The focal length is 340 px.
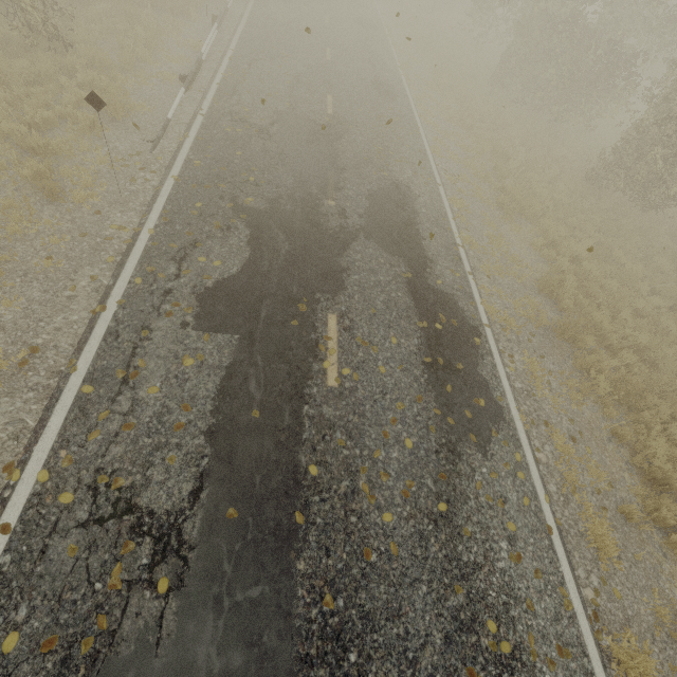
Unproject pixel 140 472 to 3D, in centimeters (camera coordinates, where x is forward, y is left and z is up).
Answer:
(423, 248, -167)

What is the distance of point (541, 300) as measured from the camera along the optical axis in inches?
355

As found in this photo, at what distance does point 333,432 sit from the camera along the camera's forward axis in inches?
202

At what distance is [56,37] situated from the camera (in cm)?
884

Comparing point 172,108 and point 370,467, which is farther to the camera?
point 172,108

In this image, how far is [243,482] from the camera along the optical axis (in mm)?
4430

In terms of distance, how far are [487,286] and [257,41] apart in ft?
43.4

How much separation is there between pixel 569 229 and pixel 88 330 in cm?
1381

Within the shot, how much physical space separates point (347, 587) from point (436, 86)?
20.5 metres

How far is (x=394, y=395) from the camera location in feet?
19.0

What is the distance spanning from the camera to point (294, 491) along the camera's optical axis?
453 centimetres

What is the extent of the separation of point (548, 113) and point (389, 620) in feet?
75.2

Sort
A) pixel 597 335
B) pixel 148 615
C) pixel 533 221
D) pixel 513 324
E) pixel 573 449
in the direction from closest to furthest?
pixel 148 615 → pixel 573 449 → pixel 513 324 → pixel 597 335 → pixel 533 221

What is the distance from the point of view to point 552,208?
12.5 metres

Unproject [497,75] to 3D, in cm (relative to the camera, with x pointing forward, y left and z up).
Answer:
(1764, -830, 1370)

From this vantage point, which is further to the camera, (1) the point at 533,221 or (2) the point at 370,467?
(1) the point at 533,221

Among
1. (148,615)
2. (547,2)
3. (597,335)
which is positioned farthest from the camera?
(547,2)

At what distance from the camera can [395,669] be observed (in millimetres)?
3789

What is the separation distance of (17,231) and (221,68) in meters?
9.08

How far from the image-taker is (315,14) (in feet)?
56.5

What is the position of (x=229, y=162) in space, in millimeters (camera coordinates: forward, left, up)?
(8336, 2696, 4337)

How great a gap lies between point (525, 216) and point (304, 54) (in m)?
10.9

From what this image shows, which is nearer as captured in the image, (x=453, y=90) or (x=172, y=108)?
(x=172, y=108)
